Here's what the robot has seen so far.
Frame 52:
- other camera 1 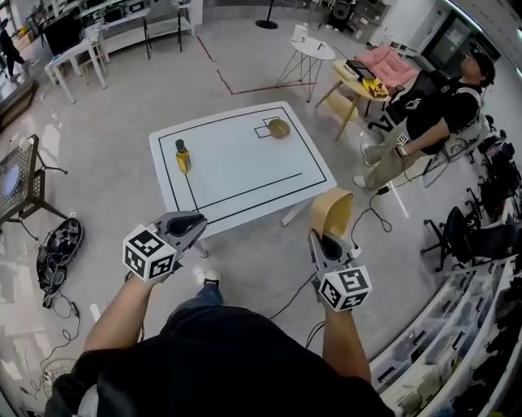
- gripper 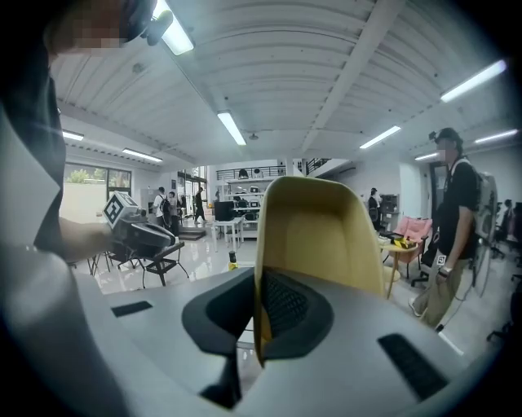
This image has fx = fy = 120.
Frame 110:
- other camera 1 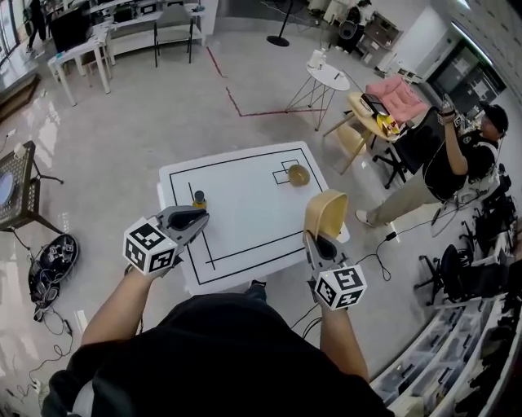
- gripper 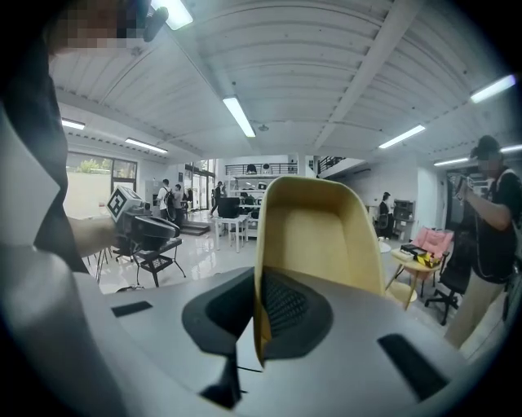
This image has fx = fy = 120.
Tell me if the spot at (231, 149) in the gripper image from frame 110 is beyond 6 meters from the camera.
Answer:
no
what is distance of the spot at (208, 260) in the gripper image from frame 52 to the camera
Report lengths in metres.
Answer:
The spot at (208, 260) in the gripper image from frame 52 appears at a camera distance of 2.5 meters.
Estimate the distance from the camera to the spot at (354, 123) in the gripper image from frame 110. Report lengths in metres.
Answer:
The spot at (354, 123) in the gripper image from frame 110 appears at a camera distance of 1.9 meters.
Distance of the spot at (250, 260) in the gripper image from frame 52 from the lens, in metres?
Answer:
The spot at (250, 260) in the gripper image from frame 52 appears at a camera distance of 2.5 meters.
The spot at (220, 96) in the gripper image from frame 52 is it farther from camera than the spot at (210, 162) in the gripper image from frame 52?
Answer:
no
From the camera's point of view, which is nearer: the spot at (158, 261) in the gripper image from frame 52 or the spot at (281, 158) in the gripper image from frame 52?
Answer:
Looking at the spot at (158, 261) in the gripper image from frame 52 and the spot at (281, 158) in the gripper image from frame 52, what sits nearer the lens is the spot at (158, 261) in the gripper image from frame 52.
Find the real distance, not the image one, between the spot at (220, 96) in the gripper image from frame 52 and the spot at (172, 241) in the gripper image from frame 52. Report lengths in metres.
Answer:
The Euclidean distance from the spot at (220, 96) in the gripper image from frame 52 to the spot at (172, 241) in the gripper image from frame 52 measures 2.2 meters.
